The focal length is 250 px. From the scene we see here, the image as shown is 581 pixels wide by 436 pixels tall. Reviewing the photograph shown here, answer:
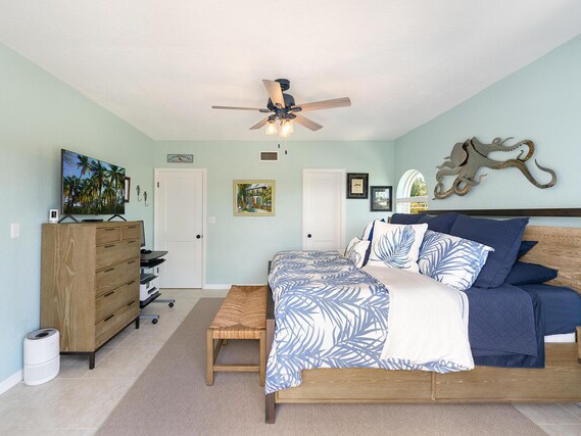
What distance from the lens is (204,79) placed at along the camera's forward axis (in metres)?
2.22

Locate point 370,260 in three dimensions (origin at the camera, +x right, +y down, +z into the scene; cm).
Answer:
(75, 41, 247)

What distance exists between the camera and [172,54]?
187cm

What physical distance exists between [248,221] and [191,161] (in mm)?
1388

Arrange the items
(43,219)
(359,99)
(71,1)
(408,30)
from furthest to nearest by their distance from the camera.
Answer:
1. (359,99)
2. (43,219)
3. (408,30)
4. (71,1)

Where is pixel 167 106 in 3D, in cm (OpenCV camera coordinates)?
(-142, -128, 282)

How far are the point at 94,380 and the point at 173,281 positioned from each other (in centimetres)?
237

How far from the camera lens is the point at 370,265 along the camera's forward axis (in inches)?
94.6

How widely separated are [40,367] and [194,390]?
47.3 inches

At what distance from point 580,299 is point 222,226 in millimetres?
3932

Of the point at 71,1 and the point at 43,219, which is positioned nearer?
the point at 71,1

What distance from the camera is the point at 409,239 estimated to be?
231cm

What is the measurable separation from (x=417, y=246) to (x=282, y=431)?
172 centimetres

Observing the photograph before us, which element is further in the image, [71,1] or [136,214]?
[136,214]

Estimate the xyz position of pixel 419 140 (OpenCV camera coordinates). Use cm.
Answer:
(181, -110, 370)

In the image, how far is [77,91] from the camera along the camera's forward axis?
7.91ft

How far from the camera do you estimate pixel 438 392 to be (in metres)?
1.66

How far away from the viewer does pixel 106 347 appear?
92.0 inches

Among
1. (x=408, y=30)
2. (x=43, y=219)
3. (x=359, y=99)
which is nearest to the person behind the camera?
(x=408, y=30)

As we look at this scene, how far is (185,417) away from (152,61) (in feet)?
8.51

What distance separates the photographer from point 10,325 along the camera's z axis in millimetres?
1754

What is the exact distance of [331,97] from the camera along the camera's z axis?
8.69ft
